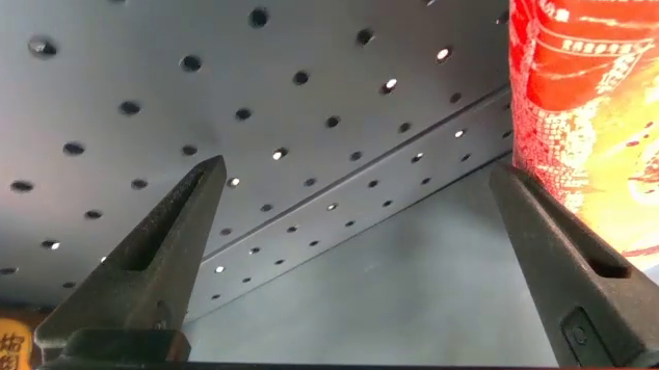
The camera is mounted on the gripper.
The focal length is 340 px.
**Could you figure out which of the spot at pixel (381,232) and the spot at pixel (120,49) is farther away?**
The spot at pixel (381,232)

**the spot at pixel (530,339) further from lens than the spot at pixel (459,44)**
Yes

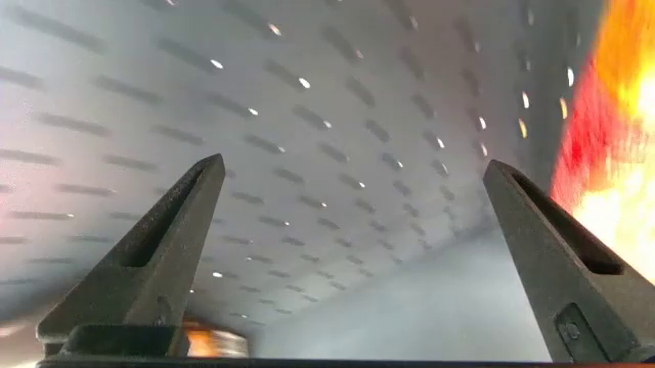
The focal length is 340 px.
**Could you figure out which of the spot at pixel (198,141) and the spot at pixel (352,190) is farther away?**
The spot at pixel (352,190)

**the spot at pixel (95,109) further from lens than the spot at pixel (403,174)**
No

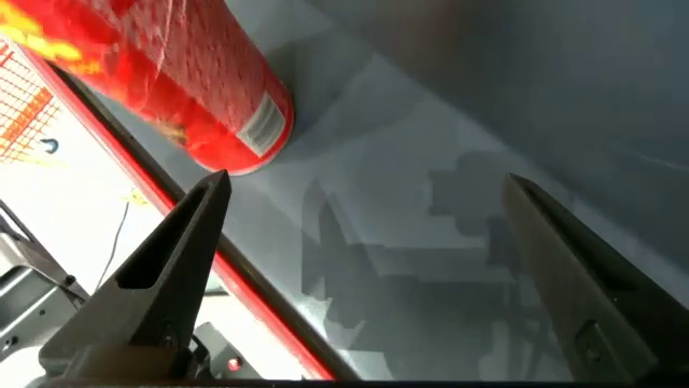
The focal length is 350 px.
**Could you figure out which of the spot at pixel (515,252) and the spot at pixel (545,224) is farther away?**
The spot at pixel (515,252)

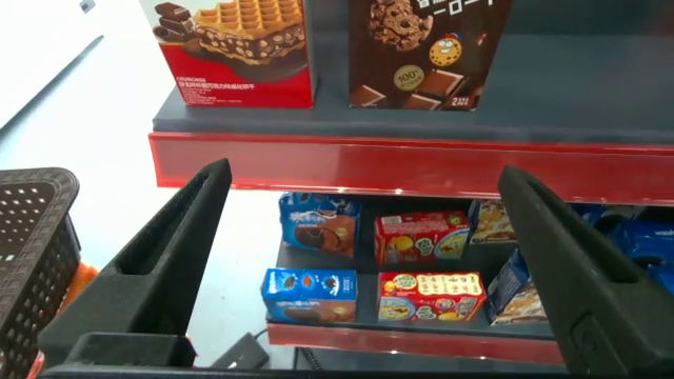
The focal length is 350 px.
**Could you figure out which of the spot at pixel (603,198) and the spot at pixel (280,23) is farther away?**
The spot at pixel (603,198)

